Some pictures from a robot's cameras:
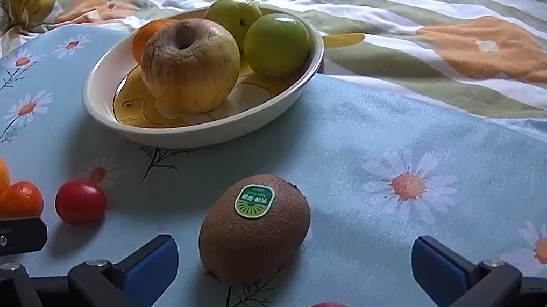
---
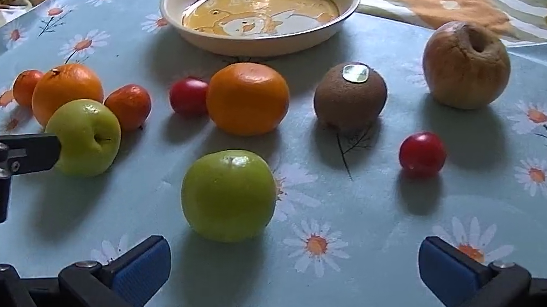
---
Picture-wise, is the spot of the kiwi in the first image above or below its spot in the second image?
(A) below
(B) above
A
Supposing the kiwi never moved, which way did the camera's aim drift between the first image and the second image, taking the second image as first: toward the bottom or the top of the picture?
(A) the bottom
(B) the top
B
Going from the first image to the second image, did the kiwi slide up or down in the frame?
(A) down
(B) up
B
